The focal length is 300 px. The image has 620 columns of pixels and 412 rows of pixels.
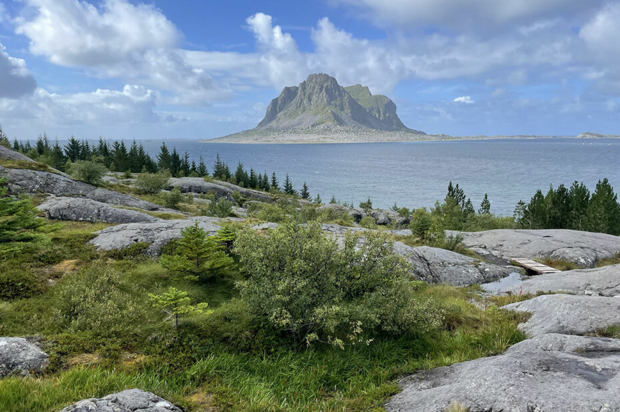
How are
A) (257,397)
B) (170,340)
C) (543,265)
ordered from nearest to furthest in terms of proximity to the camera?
(257,397) < (170,340) < (543,265)

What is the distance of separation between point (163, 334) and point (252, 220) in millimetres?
16365

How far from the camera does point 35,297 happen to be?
945 centimetres

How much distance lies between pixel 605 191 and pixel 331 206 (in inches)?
2079

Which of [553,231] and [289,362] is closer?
[289,362]

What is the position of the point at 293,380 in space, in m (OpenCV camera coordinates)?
(-0.42, 4.34, 7.40)

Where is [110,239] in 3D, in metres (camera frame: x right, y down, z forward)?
(-9.80, 1.65, 14.60)

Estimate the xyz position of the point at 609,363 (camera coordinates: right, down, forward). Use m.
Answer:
(6.26, 3.28, 6.21)

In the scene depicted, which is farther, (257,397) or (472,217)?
(472,217)

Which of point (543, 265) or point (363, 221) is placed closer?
point (543, 265)

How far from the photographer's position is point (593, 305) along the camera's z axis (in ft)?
31.8

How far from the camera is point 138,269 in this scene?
39.7ft

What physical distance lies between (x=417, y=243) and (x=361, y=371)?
61.7 feet

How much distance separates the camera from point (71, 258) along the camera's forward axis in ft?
41.6

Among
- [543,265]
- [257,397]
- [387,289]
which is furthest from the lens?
[543,265]

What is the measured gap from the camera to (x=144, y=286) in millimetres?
11086

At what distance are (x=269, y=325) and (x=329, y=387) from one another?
257 cm

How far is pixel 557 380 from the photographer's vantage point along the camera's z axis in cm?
559

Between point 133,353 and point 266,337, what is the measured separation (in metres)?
3.43

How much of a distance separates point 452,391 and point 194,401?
5090 mm

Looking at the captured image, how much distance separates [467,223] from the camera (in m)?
53.2

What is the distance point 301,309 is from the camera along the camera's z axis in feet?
28.6

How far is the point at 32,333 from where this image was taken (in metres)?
7.63
